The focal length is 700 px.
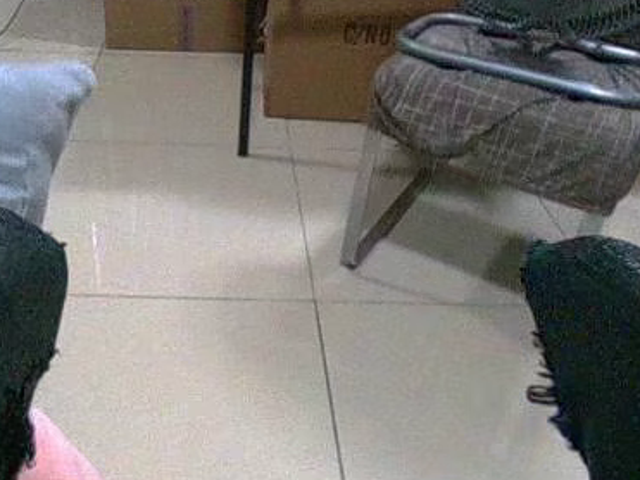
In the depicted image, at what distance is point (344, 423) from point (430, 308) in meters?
0.30

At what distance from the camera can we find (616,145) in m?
0.97

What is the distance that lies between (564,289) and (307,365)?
3.463 feet

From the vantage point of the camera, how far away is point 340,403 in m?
1.08

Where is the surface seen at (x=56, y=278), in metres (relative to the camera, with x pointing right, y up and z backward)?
(-0.037, -0.006, -0.097)

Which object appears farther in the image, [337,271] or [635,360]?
[337,271]

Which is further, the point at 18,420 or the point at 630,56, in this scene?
the point at 630,56

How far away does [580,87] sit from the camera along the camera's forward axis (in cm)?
102.4

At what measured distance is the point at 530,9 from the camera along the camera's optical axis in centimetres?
110.5

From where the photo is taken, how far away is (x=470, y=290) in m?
1.32

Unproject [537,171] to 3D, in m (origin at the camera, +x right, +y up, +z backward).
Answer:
(0.302, 0.097, -1.024)

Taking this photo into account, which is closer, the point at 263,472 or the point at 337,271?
the point at 263,472

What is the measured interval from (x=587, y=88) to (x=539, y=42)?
22.4 cm

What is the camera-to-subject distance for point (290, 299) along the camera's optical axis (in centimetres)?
124.6

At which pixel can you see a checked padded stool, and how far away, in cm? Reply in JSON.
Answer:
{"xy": [511, 118], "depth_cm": 101.5}

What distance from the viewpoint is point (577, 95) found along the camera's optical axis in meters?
1.02

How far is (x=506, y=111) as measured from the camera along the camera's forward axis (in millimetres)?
1017

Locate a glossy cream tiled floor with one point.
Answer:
[211,228]

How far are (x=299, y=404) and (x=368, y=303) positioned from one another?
0.26 meters
